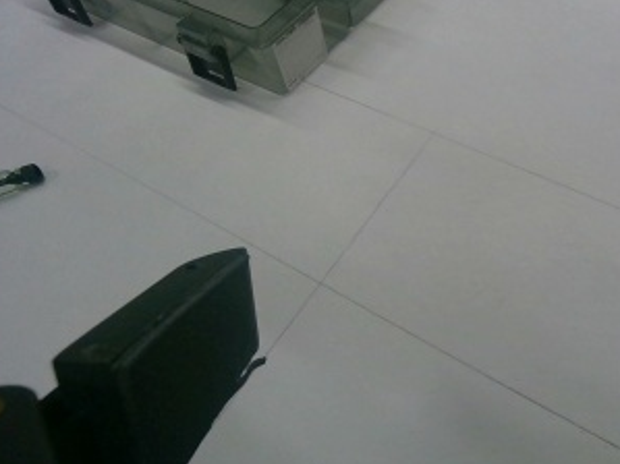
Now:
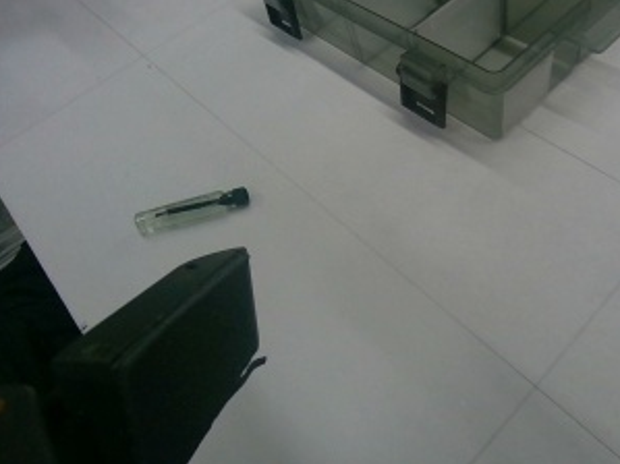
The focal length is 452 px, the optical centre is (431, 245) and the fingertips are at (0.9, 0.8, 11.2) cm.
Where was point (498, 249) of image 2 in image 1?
[287, 182]
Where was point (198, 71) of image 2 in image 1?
out of view
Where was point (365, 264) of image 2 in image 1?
[166, 213]
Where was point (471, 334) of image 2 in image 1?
[264, 253]
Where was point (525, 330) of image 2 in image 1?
[311, 241]
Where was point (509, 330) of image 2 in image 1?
[296, 244]
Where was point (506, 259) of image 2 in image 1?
[294, 189]
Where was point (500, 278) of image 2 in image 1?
[289, 205]
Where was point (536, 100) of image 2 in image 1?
[316, 57]
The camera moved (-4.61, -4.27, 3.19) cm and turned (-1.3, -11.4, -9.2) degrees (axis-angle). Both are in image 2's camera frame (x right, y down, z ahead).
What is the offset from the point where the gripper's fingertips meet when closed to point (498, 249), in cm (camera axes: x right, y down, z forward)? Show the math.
Same point in image 1: (287, 182)
Lens distortion: small
With the camera's turn undone = (287, 182) rotated by (1.3, 11.4, 9.2) degrees = (393, 160)
Disparity in x = 393 - 498 = -105 px
Pixels from centre = 393 - 431 = -38 px
Depth = (focal length * move right - pixels from centre * move ahead) / disparity = (452 * (-4.61) - (-38) * 3.19) / (-105) = (-2083.72 - (-121.22)) / (-105) = -1962.5 / (-105) = 18.7 cm
Right of the camera = (x - centre x) * depth / focal length = (498 - 431) * 18.7 / 452 = 2.8 cm
Down from the camera = (y - centre y) * depth / focal length = (249 - 245) * 18.7 / 452 = 0.2 cm
Offset = (right, down, depth) - fingertips = (2.8, 0.2, 18.7) - (0.9, 0.8, 11.2) = (1.9, -0.6, 7.5) cm
Would closing now pinch that exact spot? no
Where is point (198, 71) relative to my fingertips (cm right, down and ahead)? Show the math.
Same point in image 1: out of view, so can't triangulate
Depth: about 26.7 cm
Right of the camera: about -13.9 cm
Down from the camera: about -10.4 cm
Offset = (right, down, depth) - fingertips = (-13.9, -10.4, 26.7) - (0.9, 0.8, 11.2) = (-14.8, -11.2, 15.5) cm
Would closing now pinch that exact spot? no
